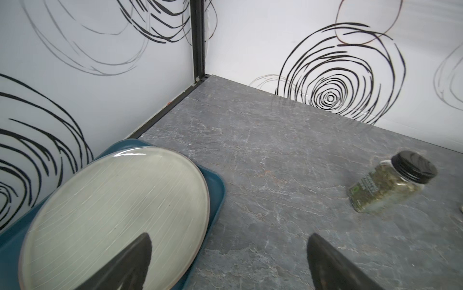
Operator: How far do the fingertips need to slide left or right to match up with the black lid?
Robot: right by 22.8 cm
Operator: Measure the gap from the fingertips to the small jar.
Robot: 25.1 cm
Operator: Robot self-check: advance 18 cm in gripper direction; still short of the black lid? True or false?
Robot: false
